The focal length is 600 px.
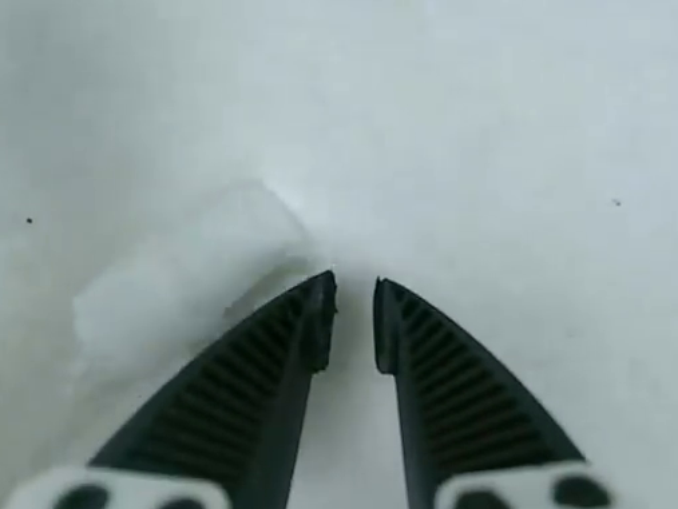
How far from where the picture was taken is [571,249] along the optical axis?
0.457ft

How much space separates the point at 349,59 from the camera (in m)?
0.125

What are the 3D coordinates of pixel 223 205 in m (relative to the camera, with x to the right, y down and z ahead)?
(-0.026, -0.011, 0.139)

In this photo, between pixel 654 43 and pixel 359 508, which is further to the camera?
pixel 359 508

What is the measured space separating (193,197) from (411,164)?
0.167ft

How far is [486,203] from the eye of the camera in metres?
0.136

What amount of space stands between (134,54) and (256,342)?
67mm

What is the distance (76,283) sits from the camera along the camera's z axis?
0.155 m

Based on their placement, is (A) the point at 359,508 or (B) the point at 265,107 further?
(A) the point at 359,508

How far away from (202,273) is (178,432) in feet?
0.193

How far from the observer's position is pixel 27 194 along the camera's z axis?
148mm

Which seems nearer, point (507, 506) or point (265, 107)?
point (507, 506)

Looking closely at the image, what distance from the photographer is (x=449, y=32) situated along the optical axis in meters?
0.121

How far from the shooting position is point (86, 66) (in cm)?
13.2

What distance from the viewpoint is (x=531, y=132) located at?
12.8 centimetres

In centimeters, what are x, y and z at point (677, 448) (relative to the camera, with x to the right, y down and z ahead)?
(9.1, 5.2, 15.8)

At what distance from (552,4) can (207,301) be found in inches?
4.01

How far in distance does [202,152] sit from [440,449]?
0.084 metres

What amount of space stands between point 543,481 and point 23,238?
132mm

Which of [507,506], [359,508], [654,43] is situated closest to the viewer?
[507,506]

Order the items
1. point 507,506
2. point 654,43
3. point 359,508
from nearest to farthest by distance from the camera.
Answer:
point 507,506
point 654,43
point 359,508

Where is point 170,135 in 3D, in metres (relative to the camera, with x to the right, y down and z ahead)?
(-0.037, -0.027, 0.137)

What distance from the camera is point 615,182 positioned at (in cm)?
13.1
